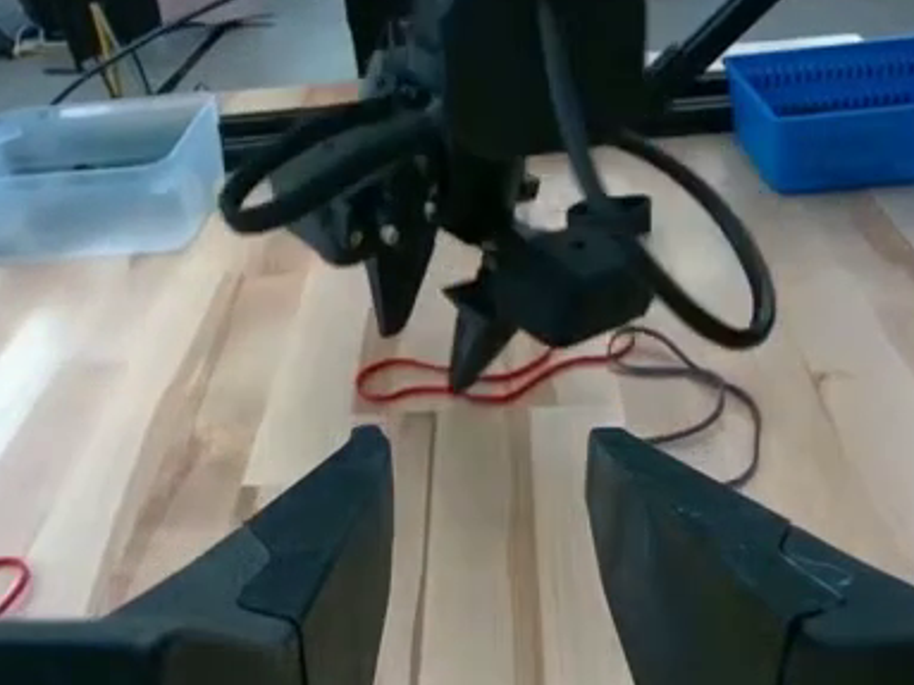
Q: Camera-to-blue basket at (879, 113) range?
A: 0.448 m.
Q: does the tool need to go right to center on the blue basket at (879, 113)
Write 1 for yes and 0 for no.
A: 1
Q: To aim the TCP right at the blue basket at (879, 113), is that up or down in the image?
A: Up.
